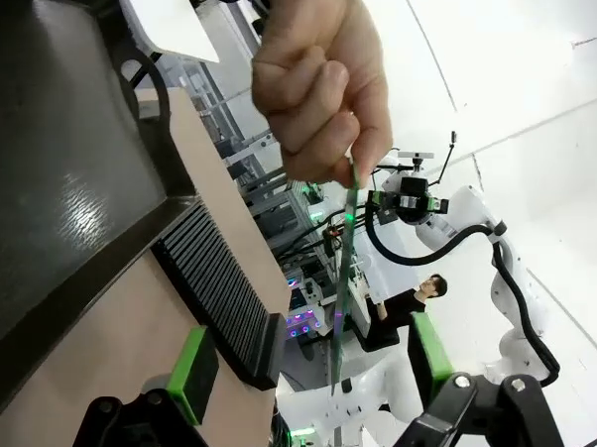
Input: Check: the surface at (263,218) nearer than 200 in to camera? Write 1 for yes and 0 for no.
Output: 1
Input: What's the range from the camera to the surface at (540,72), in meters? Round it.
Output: Approximately 3.54 m
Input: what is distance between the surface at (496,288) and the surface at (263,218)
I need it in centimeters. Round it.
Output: Approximately 199 cm
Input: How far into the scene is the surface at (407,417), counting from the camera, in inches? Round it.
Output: Approximately 29 in
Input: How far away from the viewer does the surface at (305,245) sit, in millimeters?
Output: Approximately 2435 mm
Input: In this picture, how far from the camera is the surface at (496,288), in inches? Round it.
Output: Approximately 31 in
